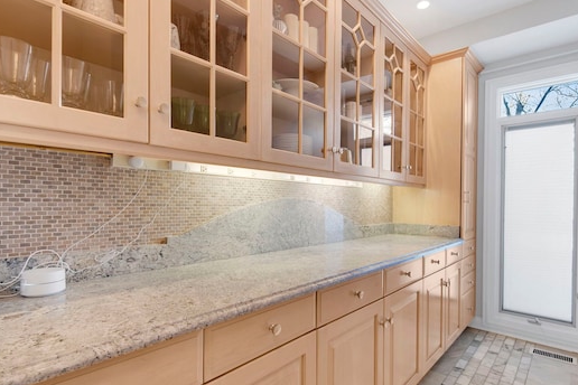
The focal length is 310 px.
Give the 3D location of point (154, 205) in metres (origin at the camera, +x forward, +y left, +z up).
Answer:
(1.28, 0.55, -0.05)

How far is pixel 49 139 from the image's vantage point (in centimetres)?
84

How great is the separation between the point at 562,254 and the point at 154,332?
3220mm

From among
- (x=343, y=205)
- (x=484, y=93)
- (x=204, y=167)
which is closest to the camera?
(x=204, y=167)

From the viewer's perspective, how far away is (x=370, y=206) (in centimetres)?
260

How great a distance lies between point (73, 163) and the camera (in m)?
1.10

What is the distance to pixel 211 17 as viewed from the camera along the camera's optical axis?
3.79 feet

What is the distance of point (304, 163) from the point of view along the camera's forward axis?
58.4 inches

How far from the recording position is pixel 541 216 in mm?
2652

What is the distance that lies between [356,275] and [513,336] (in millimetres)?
2444

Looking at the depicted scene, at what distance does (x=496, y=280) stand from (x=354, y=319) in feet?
7.52

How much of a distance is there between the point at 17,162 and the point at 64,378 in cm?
74

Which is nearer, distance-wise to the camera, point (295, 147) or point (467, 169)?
point (295, 147)

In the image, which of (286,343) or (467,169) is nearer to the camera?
(286,343)

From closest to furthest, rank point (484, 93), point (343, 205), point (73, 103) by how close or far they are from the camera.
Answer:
point (73, 103)
point (343, 205)
point (484, 93)

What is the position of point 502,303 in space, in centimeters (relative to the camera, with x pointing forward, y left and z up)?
(282, -201, -105)

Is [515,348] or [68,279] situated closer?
[68,279]

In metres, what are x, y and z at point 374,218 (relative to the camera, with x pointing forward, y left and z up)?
(2.65, -0.74, -0.23)

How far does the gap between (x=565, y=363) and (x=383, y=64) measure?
2.62 meters

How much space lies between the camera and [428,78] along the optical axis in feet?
8.97

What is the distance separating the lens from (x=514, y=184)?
2800 mm

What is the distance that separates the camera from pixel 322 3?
162 centimetres

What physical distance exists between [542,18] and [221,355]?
3075 mm
